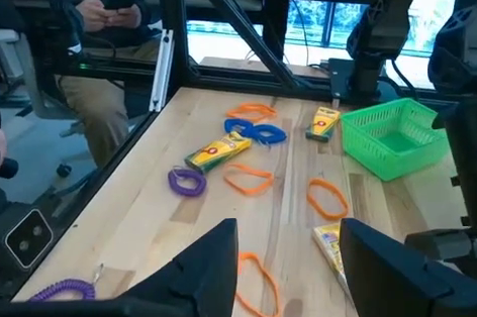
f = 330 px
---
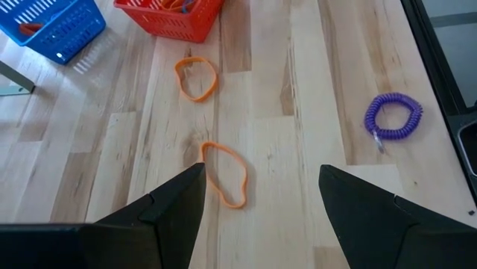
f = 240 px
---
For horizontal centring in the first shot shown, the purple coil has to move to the right.
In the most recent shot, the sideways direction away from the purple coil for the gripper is left.
